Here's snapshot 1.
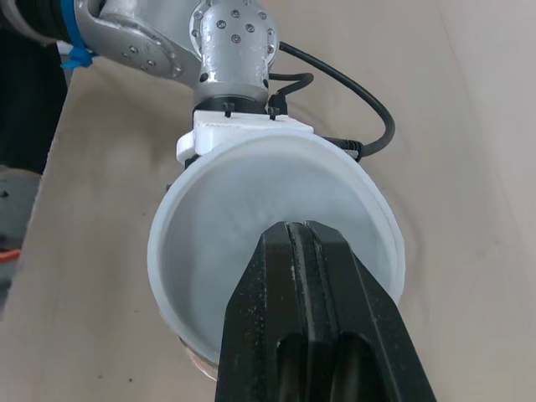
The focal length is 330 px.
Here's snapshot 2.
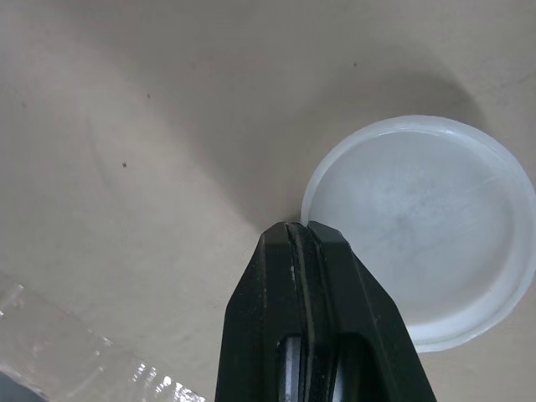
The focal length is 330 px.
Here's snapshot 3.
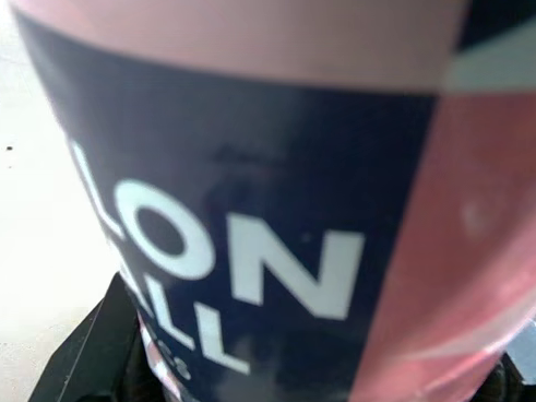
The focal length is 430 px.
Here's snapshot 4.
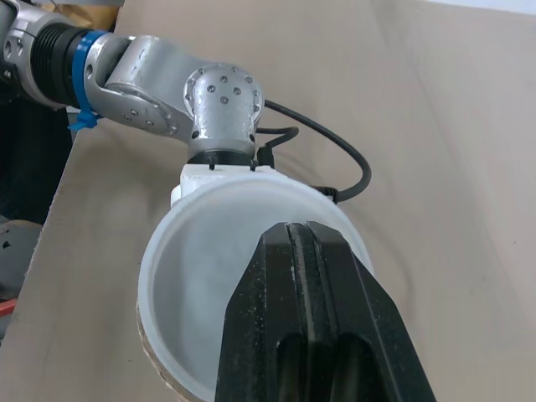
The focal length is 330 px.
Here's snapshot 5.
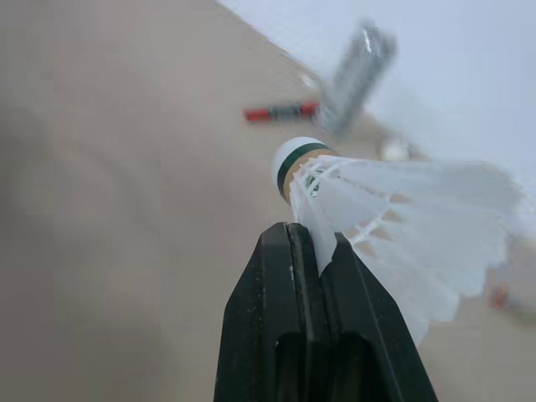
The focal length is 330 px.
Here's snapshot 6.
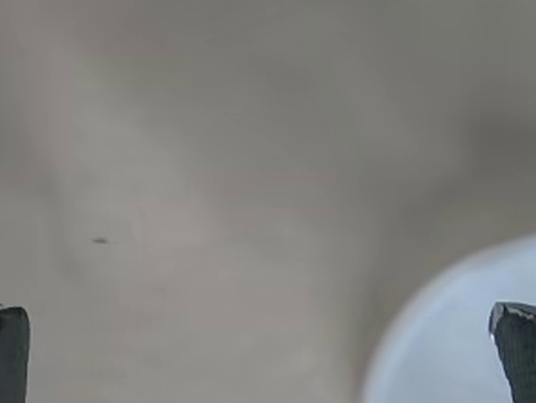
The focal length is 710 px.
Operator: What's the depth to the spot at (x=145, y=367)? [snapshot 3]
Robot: 0.065 m
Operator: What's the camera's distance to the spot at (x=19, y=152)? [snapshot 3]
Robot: 0.156 m
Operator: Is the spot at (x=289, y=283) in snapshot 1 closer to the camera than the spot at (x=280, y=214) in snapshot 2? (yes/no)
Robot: yes
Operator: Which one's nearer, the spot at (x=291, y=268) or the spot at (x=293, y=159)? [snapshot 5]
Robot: the spot at (x=291, y=268)
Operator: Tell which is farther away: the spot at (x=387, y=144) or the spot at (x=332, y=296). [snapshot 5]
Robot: the spot at (x=387, y=144)
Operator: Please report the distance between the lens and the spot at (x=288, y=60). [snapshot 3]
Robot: 0.038 m
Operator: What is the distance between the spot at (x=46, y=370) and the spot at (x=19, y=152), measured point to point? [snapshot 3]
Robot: 0.120 m
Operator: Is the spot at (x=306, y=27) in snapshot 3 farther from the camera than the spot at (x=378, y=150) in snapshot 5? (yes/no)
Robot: no
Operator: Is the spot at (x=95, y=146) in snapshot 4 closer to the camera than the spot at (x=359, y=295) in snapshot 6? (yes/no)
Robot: no
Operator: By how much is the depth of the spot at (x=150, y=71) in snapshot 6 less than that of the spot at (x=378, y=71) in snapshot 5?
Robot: 0.292 m
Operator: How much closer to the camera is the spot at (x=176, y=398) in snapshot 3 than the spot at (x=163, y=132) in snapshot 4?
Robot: 0.171 m
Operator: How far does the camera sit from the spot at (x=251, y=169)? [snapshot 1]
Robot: 0.097 m
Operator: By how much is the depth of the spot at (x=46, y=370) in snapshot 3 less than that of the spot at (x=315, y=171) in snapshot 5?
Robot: 0.044 m
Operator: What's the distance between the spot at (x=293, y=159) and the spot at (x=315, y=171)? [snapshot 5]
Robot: 0.011 m
